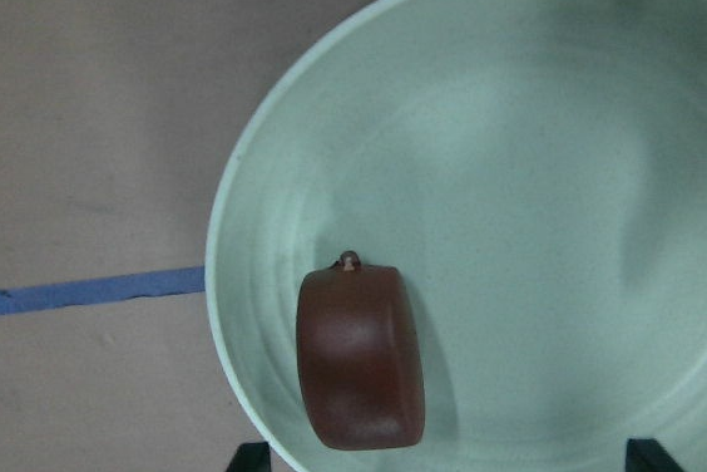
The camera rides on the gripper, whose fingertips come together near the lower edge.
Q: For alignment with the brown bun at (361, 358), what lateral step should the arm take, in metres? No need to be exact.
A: left by 0.02 metres
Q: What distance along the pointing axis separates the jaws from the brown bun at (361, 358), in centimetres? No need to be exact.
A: about 1 centimetre
